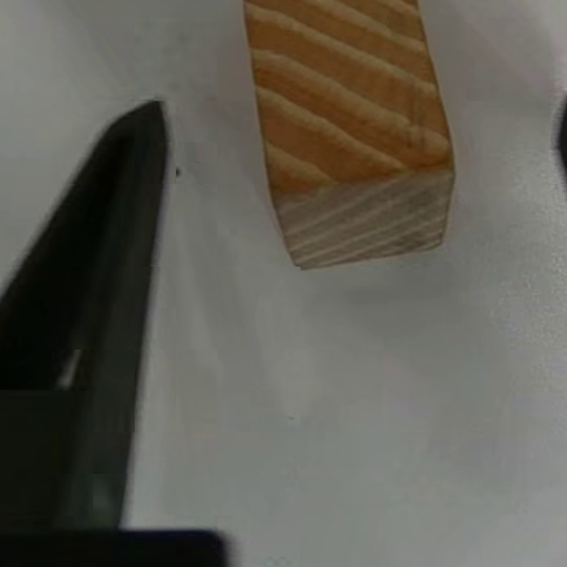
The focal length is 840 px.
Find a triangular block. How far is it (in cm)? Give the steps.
Pixel: (348, 109)
Edge pixels: (259, 126), (442, 98)
Apparent size = sqrt((442 - 259)^2 + (126 - 98)^2) = 185 px
Actual size: about 2.5 cm
Distance = focal length * actual size / apparent size = 840 * 2.5 / 185 = 11.4 cm
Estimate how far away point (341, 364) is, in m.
0.148
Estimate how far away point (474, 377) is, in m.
0.150
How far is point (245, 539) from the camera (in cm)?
16.0
